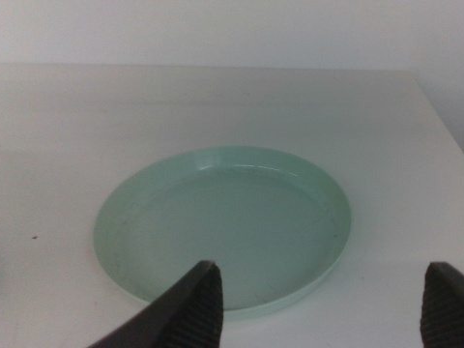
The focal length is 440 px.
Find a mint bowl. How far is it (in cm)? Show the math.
Location: (225, 223)
Edges: (94, 228), (350, 228)
Size in pixels = 350 − 94 = 256 px
True size ≈ 18.8 cm
Distance from the camera = focal length × true size ÷ size in pixels = 440 × 18.8 ÷ 256 = 32.3 cm
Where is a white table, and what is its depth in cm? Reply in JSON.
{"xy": [398, 127], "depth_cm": 48.6}
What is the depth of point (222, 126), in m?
0.478
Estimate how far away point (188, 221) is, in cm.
34.3
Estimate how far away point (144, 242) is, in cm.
32.3
